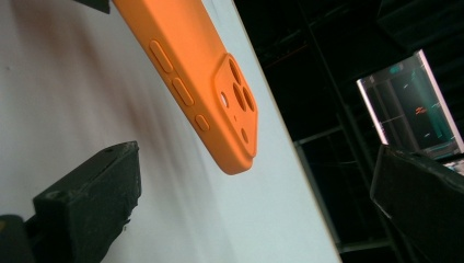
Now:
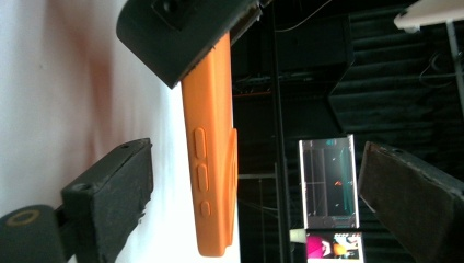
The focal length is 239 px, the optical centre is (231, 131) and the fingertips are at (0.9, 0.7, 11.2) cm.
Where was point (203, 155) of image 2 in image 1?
[170, 68]
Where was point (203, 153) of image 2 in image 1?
[169, 67]
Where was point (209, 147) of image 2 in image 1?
[172, 58]
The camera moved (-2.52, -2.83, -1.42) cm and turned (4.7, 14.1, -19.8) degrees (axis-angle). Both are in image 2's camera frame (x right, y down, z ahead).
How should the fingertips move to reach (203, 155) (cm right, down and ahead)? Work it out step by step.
Same point in image 1: (170, 68)
Lens distortion: small
Corrected for the turn = (170, 68) rotated by (-4.7, -14.1, 19.8) degrees = (130, 55)
Parallax in y = 55 - 155 = -100 px
Pixels from centre = 55 - 131 = -76 px
Depth = (focal length * move down - pixels from centre * move ahead) / parallax = (239 * (-2.83) - (-76) * (-1.42)) / (-100) = (-676.37 - 107.92) / (-100) = -784.29 / (-100) = 7.8 cm
Right of the camera = (x - centre x) * depth / focal length = (203 - 231) * 7.8 / 239 = -0.9 cm
Down from the camera = (y - centre y) * depth / focal length = (155 - 131) * 7.8 / 239 = 0.8 cm
From the fingertips = (right, down, depth) - fingertips = (-0.9, 0.8, 7.8) - (0.9, 0.7, 11.2) = (-1.8, 0.1, -3.4) cm
Would closing now pinch that exact spot? maybe
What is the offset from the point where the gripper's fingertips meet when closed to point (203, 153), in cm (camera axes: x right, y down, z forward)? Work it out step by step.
Same point in image 1: (169, 67)
Lens distortion: small
Corrected for the turn = (169, 67) rotated by (-4.7, -14.1, 19.8) degrees = (129, 54)
Parallax in y = 54 - 153 = -99 px
Pixels from centre = 54 - 131 = -77 px
Depth = (focal length * move down - pixels from centre * move ahead) / parallax = (239 * (-2.83) - (-77) * (-1.42)) / (-99) = (-676.37 - 109.34) / (-99) = -785.71 / (-99) = 7.9 cm
Right of the camera = (x - centre x) * depth / focal length = (203 - 231) * 7.9 / 239 = -0.9 cm
Down from the camera = (y - centre y) * depth / focal length = (153 - 131) * 7.9 / 239 = 0.7 cm
From the fingertips = (right, down, depth) - fingertips = (-0.9, 0.7, 7.9) - (0.9, 0.7, 11.2) = (-1.8, 0.0, -3.3) cm
Would closing now pinch that exact spot? maybe
